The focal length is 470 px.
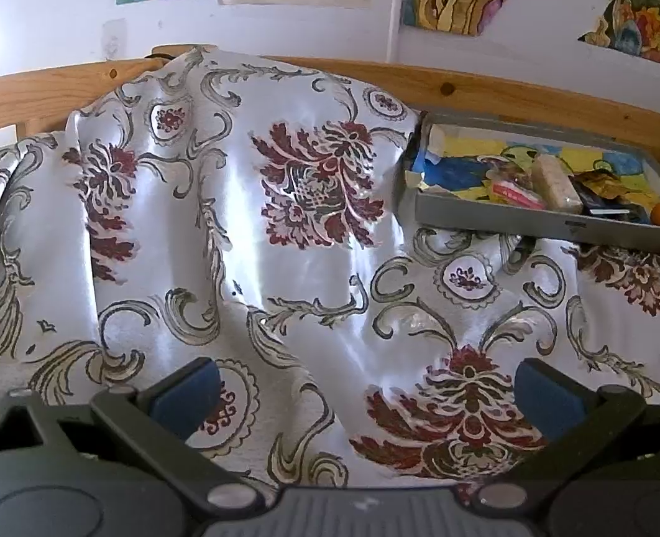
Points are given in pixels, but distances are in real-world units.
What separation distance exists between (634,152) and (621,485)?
2.259 feet

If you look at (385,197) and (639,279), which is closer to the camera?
(639,279)

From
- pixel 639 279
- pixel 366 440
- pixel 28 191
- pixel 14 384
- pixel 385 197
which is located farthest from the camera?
pixel 385 197

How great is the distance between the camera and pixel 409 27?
0.639m

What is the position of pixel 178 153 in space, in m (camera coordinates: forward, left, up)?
(0.430, 0.152, 0.112)

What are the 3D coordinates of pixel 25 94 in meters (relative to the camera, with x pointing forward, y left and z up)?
(0.401, 0.342, 0.186)

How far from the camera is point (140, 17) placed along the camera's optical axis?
0.723 meters

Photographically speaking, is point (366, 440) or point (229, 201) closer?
point (366, 440)

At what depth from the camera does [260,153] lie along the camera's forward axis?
434 millimetres

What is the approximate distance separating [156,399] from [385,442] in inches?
7.58

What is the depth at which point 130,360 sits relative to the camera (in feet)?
0.866

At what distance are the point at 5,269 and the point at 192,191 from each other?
0.188m

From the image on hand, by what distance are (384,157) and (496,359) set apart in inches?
10.32

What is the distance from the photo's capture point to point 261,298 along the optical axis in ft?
1.184

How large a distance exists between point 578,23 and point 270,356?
0.672 m

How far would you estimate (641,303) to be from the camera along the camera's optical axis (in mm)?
360

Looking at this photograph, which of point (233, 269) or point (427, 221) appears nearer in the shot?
point (233, 269)

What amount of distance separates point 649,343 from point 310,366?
0.979 ft

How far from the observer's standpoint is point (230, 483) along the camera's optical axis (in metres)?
0.065

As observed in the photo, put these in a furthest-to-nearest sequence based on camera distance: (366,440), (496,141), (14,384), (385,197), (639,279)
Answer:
(496,141) > (385,197) > (639,279) > (366,440) > (14,384)

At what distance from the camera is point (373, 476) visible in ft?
0.768

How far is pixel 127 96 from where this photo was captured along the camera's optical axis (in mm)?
451

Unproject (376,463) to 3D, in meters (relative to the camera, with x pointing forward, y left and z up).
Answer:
(0.249, -0.026, -0.113)
